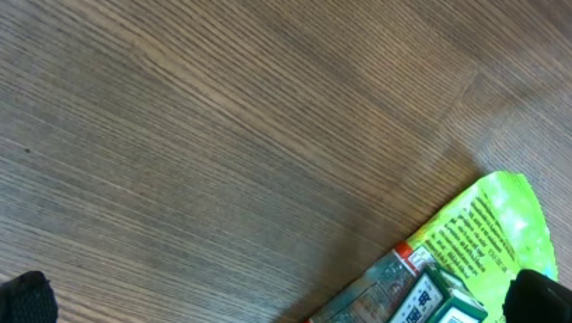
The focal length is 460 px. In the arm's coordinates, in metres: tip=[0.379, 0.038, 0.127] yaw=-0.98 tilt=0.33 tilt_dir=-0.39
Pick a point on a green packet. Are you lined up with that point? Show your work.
Green packet: pixel (482, 238)
Where the gripper would land: (203, 126)
Error right in the image ≈ 0.158 m
Error up in the image ≈ -0.073 m
Image right, in the arm's axes = (cos(yaw), sin(yaw)) = (cos(-0.98), sin(-0.98)) = (0.557, -0.830)
Image up, in the arm's axes = (-sin(yaw), cos(yaw)) = (0.830, 0.557)
Move = error right · image right + error up · image up = 0.158 · (0.557, -0.830) + (-0.073) · (0.830, 0.557) = (0.027, -0.172) m
Target = tip + move = (0.379, 0.038) + (0.027, -0.172) = (0.406, -0.134) m
Length of the move = √(0.027² + (-0.172)²) = 0.174 m
Lined up (within 0.02 m)? 0.174 ≥ 0.02, so no
